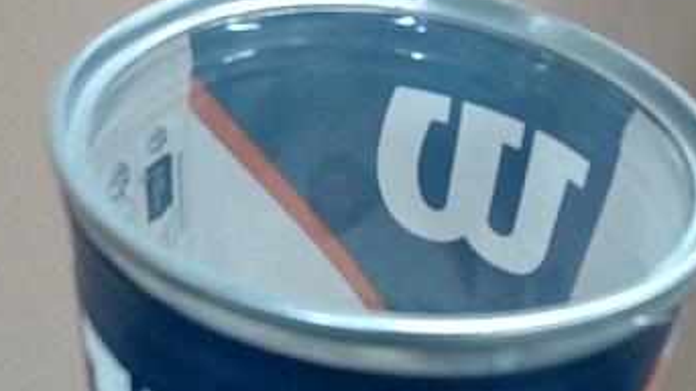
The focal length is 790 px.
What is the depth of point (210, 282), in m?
0.071
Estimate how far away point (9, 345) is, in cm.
33.8
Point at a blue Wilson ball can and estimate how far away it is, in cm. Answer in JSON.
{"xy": [401, 227], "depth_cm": 14.6}
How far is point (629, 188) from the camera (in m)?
0.127
